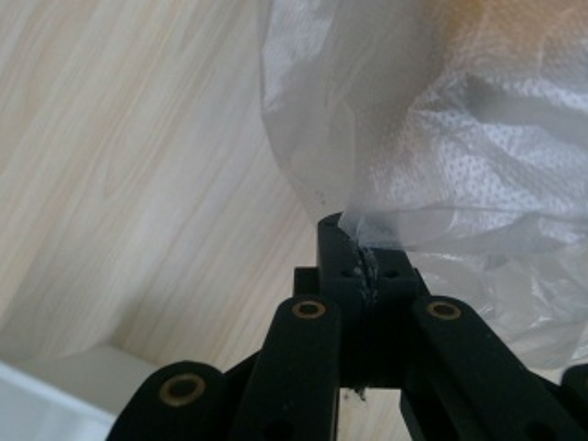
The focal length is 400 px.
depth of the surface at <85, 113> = 9.8 inches
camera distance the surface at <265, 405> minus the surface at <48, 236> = -7.7 inches
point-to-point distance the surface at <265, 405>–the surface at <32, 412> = 9.1 inches
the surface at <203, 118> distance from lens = 9.6 inches
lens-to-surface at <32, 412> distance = 8.7 inches
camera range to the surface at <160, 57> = 9.8 inches
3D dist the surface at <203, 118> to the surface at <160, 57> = 1.8 inches
